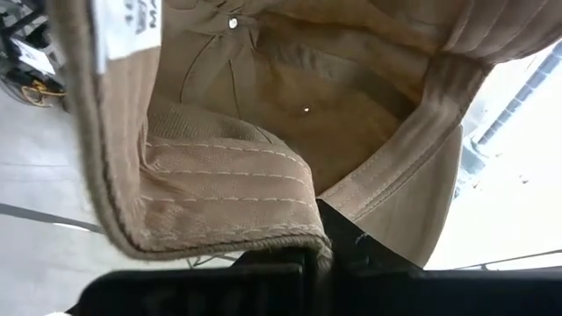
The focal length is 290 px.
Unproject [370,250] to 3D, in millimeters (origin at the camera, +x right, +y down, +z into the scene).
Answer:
(20, 21, 66)

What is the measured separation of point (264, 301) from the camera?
0.120ft

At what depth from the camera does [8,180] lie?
178.2 cm

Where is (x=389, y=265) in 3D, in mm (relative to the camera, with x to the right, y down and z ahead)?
(22, 22, 60)

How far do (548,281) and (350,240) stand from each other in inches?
1.55

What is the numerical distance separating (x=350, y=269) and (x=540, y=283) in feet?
0.103

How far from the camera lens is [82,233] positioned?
2057mm

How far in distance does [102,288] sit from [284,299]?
0.076ft

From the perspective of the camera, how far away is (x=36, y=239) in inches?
66.98

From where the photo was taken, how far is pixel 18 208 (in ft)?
5.644

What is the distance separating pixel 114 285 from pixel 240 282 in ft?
0.052

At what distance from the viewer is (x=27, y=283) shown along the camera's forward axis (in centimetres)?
150.0

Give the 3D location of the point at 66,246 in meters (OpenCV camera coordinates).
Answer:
(-1.440, 0.569, 1.864)

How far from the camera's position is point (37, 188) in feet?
6.395

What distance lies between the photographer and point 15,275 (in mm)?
1471

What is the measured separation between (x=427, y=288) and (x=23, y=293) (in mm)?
2071

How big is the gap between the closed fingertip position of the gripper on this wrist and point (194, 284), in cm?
7.7

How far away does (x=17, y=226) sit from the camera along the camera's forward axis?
5.403 ft

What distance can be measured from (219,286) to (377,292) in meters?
0.027
